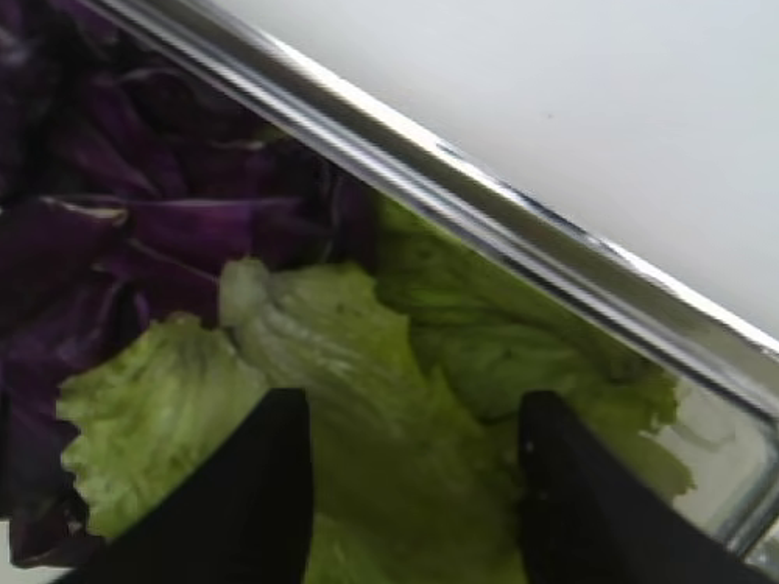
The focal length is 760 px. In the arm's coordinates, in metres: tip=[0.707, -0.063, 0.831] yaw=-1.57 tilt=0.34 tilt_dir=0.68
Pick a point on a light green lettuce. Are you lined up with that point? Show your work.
Light green lettuce: pixel (382, 355)
Going straight down, the gripper lands at: (417, 444)
Offset right in the picture ≈ -0.006 m
Offset up in the picture ≈ 0.014 m
Picture right, in the arm's axes = (cos(yaw), sin(yaw)) = (cos(-1.57), sin(-1.57)) = (0.001, -1.000)
Picture up, in the arm's axes = (-sin(yaw), cos(yaw)) = (1.000, 0.001)
Move = offset right × picture right + offset up × picture up = -0.006 × (0.001, -1.000) + 0.014 × (1.000, 0.001) = (0.014, 0.006) m
Goal = tip + move = (0.707, -0.063) + (0.014, 0.006) = (0.721, -0.057) m
Length of the move = √(0.014² + 0.006²) = 0.015 m
Lined up (within 0.02 m)? 0.015 < 0.02, so yes
